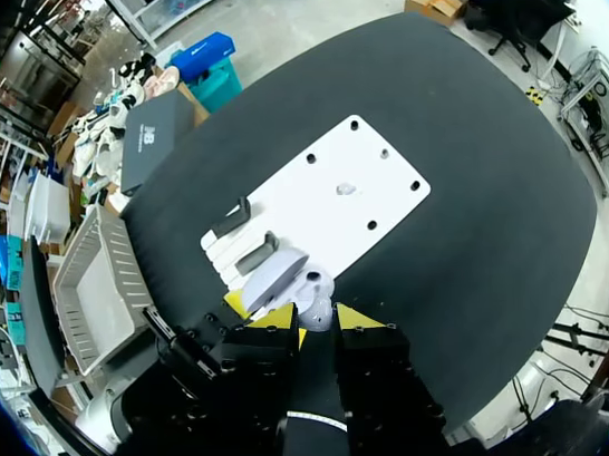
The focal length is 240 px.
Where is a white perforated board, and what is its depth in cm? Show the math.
Position in the image: (331, 203)
Edges: (275, 174), (352, 262)
Size in pixels = √((352 - 275)² + (262 - 174)²) = 117 px
Actual size ≈ 15.7 cm
Distance from the camera = focal length × actual size / size in pixels = 240 × 15.7 / 117 = 32.2 cm
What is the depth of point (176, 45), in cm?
107.1
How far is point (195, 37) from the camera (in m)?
1.604
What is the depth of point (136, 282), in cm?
30.4
